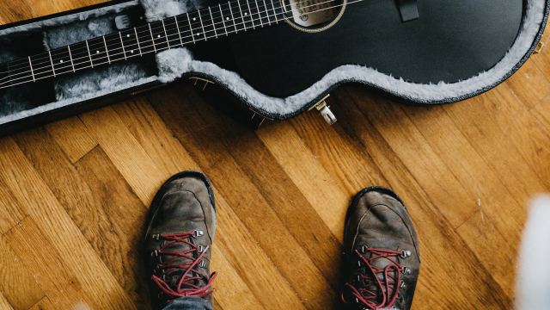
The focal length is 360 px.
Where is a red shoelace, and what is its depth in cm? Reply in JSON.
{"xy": [187, 266], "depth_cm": 54.0}
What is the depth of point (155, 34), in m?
0.485
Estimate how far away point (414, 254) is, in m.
0.562
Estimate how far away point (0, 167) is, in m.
0.562
